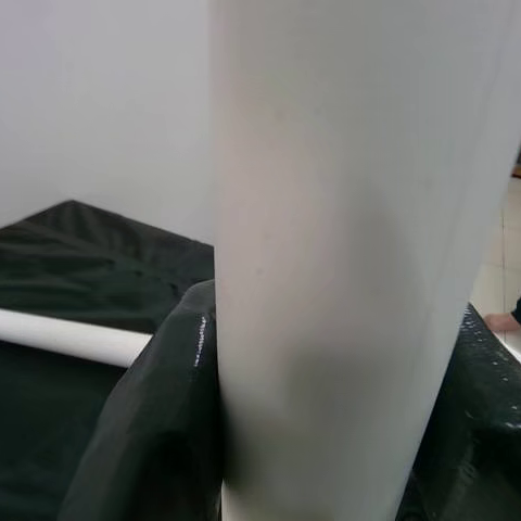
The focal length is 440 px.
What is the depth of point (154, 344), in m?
0.066
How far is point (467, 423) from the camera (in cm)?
5.6
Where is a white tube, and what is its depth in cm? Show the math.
Position in the image: (109, 346)
Opposite edges: (32, 347), (37, 316)
Size in pixels = √((37 - 32)² + (347 - 316)²) = 31 px
Actual size ≈ 2.6 cm
Distance from the camera = focal length · actual size / size in pixels = 440 · 2.6 / 31 = 36.9 cm
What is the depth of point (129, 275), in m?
0.482
